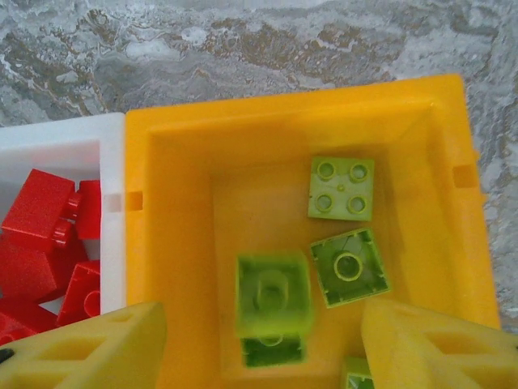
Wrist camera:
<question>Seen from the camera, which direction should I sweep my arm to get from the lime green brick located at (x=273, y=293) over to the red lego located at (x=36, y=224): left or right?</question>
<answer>Left</answer>
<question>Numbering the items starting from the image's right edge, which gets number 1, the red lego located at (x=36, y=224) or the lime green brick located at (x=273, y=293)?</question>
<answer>The lime green brick</answer>
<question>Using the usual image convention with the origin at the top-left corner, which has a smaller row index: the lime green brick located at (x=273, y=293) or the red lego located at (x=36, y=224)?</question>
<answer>The red lego</answer>
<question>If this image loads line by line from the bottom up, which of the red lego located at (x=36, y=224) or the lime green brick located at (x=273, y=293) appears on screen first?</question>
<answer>The lime green brick</answer>
